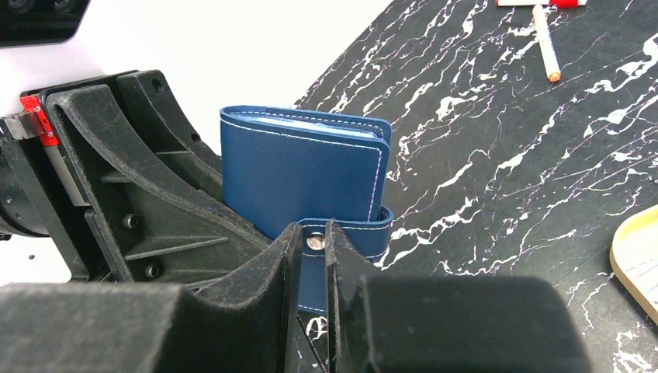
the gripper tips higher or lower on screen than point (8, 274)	higher
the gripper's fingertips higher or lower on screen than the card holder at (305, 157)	lower
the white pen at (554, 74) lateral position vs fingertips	right by 28.4 centimetres
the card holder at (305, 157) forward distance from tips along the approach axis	1.8 centimetres
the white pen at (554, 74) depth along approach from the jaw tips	28.1 centimetres
